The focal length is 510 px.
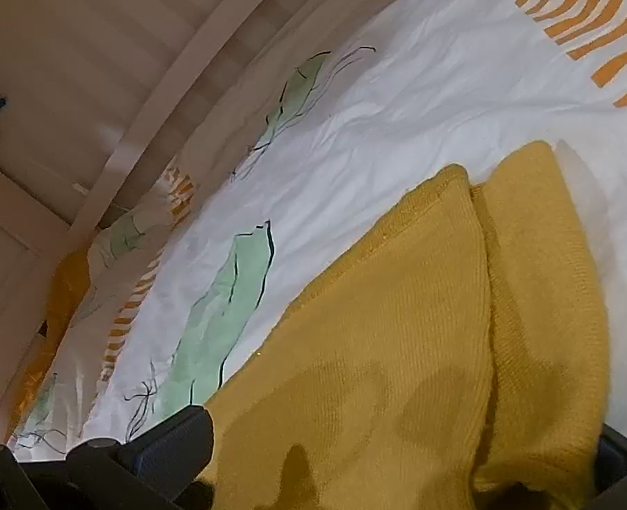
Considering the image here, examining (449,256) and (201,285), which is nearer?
(449,256)

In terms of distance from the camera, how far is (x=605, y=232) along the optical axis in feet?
0.445

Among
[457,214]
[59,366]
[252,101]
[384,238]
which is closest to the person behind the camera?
[457,214]

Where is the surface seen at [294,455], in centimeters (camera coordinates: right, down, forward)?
(-0.8, 6.9, 16.9)

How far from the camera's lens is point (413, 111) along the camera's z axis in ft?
1.121

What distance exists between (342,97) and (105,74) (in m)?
0.863

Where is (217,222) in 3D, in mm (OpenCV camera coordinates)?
(-135, -47, 720)

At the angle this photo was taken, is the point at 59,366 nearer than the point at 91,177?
Yes

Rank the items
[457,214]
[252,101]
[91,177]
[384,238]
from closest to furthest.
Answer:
[457,214] < [384,238] < [252,101] < [91,177]

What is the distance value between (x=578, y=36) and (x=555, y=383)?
0.194m

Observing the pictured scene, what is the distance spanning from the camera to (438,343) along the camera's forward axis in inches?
5.66

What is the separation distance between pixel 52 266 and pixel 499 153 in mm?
1396

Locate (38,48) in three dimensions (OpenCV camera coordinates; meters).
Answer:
(-0.724, -0.536, 1.120)

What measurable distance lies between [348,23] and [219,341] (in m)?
0.647

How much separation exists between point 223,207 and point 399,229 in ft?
1.884

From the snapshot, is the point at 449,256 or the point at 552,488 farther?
the point at 449,256

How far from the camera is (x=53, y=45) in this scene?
1.114m

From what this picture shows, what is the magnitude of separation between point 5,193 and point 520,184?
1.539 metres

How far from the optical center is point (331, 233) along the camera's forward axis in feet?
1.079

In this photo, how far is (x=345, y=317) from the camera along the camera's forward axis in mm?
195

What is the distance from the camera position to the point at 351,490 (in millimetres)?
136

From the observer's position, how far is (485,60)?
0.965 feet

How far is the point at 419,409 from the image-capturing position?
13.4cm
